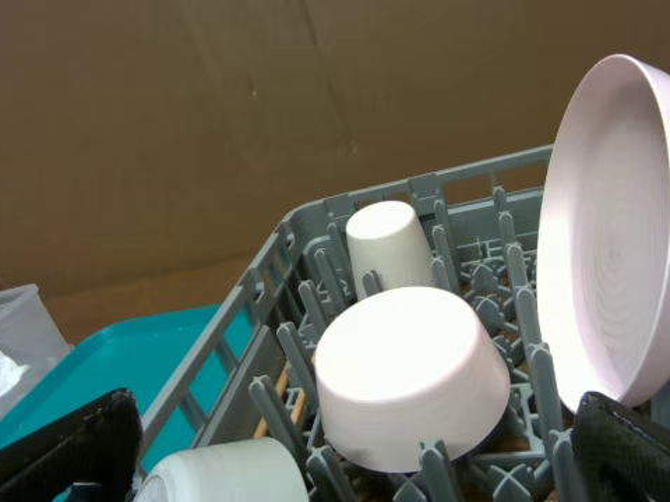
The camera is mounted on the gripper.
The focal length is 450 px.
Move the jaws to point at the grey-green bowl at x=226, y=473: how far each way?
[A] 0.055 meters right, 0.095 meters up [B] 0.055 meters left, 0.095 meters down [C] 0.055 meters right, 0.095 meters down [D] 0.055 meters left, 0.095 meters up
B
Exercise: find the lateral displacement from the fingertips to the pink plate at x=624, y=239.
[A] 0.150 meters right [B] 0.150 meters left
A
What's the approach-axis offset to the grey-green bowl at x=226, y=473 from the fingertips?
[A] 0.062 meters [B] 0.020 meters [C] 0.035 meters [D] 0.111 meters
A
Tell me whether the jaws would still fall short of the pink plate at x=624, y=239 once pushed 0.32 meters along their axis.
[A] No [B] Yes
A
